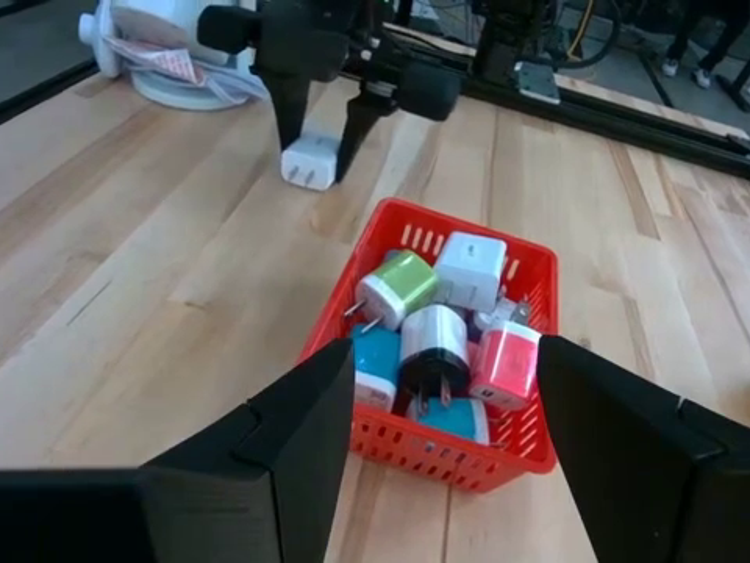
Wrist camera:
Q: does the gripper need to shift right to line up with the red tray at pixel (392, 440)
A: No.
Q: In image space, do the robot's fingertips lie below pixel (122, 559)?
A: No.
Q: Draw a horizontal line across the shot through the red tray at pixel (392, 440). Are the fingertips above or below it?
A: In the shot, the fingertips are above the red tray at pixel (392, 440).
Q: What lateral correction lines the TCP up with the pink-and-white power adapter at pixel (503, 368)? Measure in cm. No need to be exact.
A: 3 cm to the right to line up with the pink-and-white power adapter at pixel (503, 368).
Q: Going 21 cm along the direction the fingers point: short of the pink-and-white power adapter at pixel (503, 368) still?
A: No.
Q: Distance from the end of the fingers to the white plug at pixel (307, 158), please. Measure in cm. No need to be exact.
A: The gap is 31 cm.
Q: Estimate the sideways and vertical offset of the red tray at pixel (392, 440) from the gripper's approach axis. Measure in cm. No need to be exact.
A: The alignment correction needed for the red tray at pixel (392, 440) in the gripper's own frame is 2 cm to the left and 9 cm down.
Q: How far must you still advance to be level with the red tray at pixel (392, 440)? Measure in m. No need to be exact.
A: That'd be 0.09 m.
